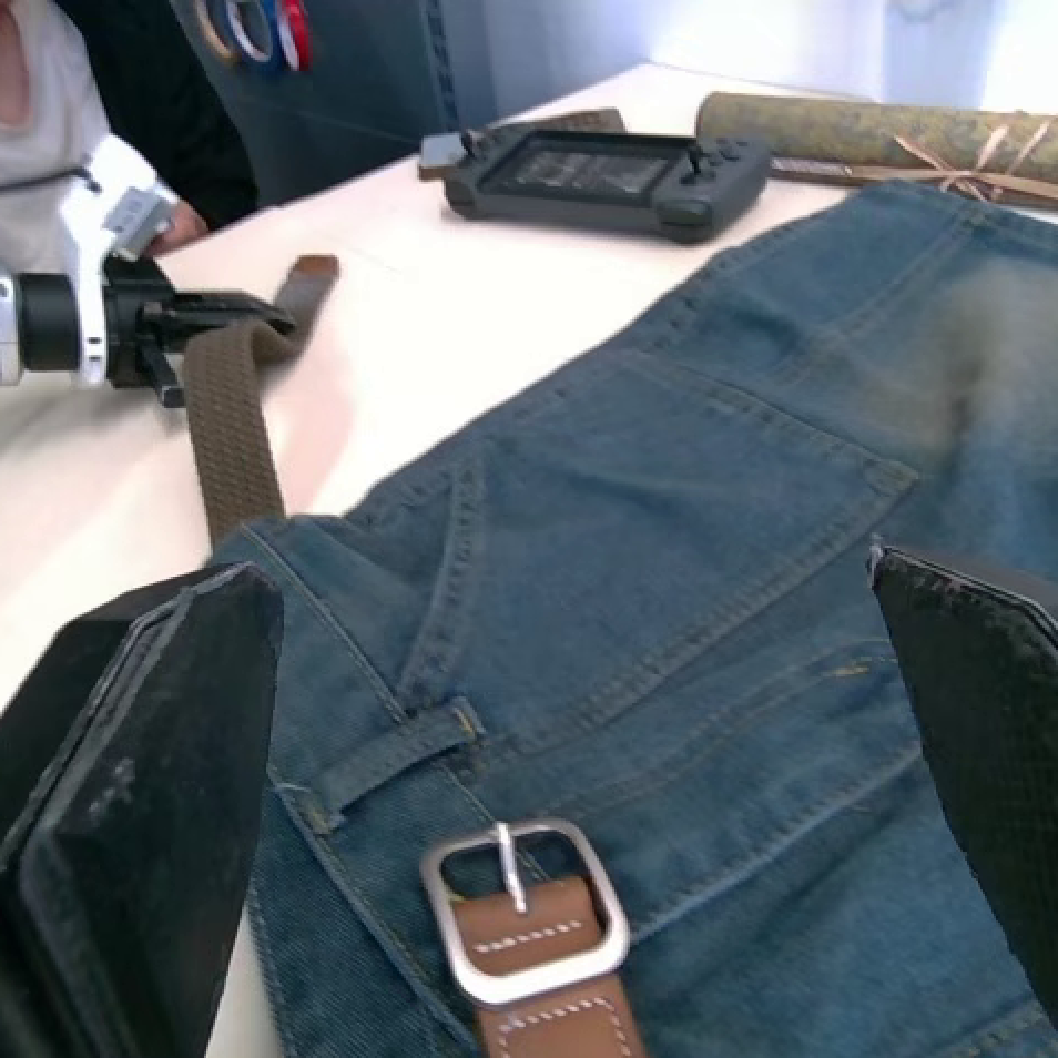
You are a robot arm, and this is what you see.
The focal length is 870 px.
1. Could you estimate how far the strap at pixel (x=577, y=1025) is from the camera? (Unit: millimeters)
183 millimeters
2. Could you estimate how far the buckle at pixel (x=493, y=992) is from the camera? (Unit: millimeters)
184 millimeters
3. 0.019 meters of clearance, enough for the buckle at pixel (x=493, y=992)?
No
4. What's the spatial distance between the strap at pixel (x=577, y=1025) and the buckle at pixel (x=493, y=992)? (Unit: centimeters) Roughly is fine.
2 centimeters
